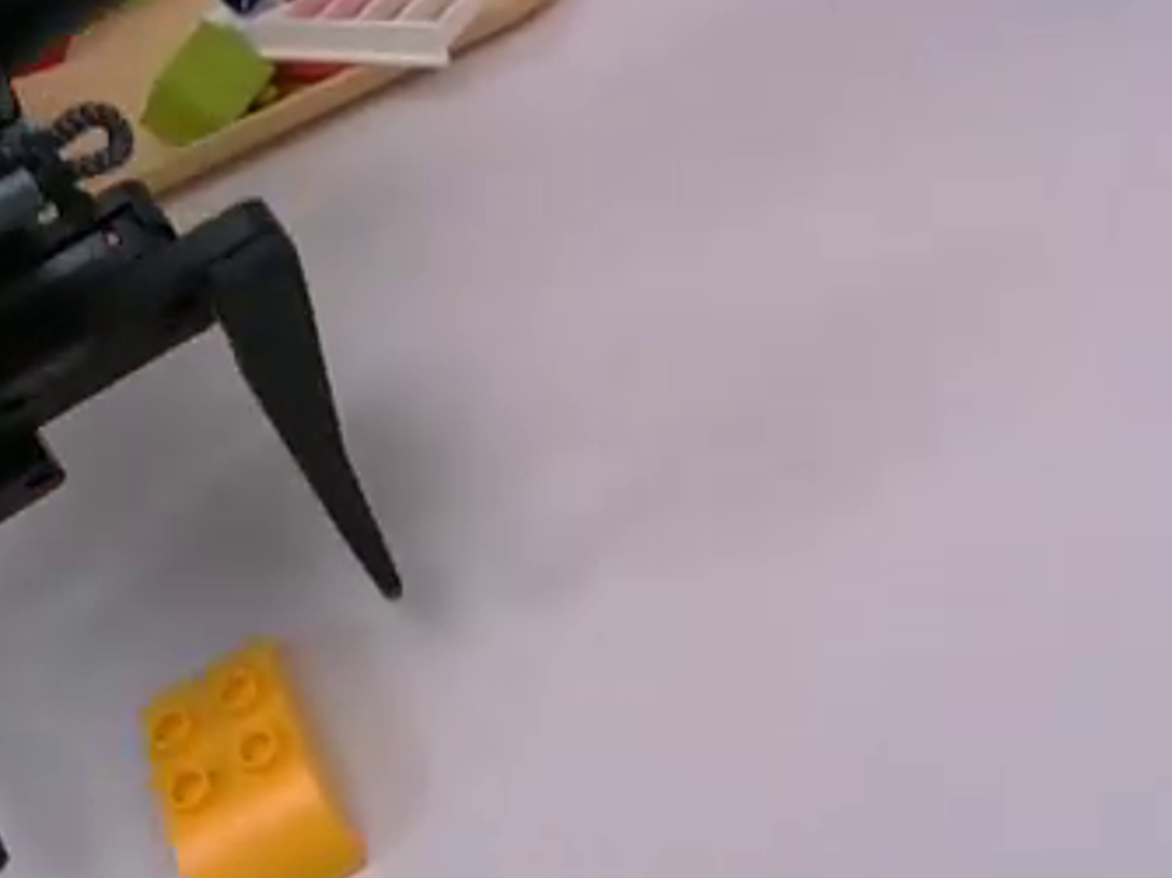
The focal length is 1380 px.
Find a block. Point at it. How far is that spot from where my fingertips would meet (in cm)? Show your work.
Where the fingertips would meet: at (612, 862), depth: about 9.5 cm
Block: at (260, 830), depth: about 27.5 cm
Forward = object depth - fingertip depth = 27.5 - 9.5 = 18.0 cm
Right of the fingertips: about -6.9 cm
Down from the fingertips: about 6.0 cm
Straight-line distance = sqrt(forward^2 + right^2 + down^2) = sqrt(18.0^2 + (-6.9)^2 + 6.0^2) = 20.2 cm
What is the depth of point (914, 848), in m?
0.26
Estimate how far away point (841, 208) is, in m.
0.38
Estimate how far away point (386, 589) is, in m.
0.30
